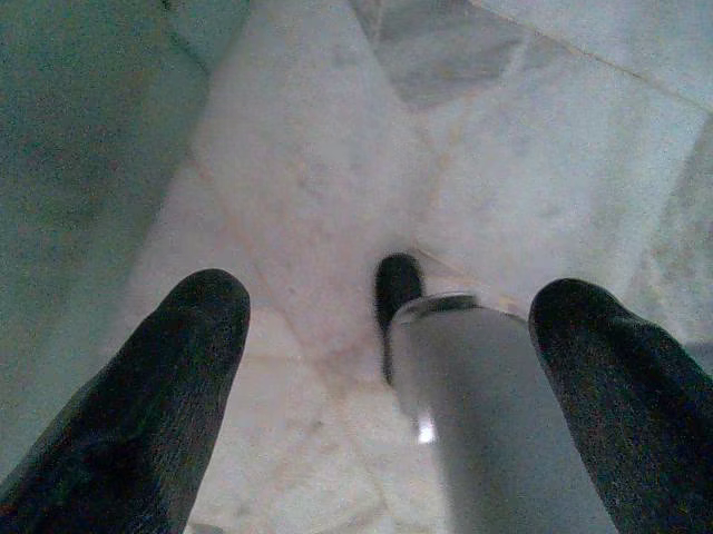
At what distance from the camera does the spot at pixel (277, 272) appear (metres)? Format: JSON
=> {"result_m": 0.640}
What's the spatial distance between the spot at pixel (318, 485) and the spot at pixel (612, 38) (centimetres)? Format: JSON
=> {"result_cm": 75.7}
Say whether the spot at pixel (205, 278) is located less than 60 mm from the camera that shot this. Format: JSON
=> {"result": false}
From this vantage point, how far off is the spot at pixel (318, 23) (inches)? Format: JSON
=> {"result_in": 24.0}
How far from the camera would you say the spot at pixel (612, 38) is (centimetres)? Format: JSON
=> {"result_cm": 61.8}
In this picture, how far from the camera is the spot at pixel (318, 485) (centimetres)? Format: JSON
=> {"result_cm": 66.8}
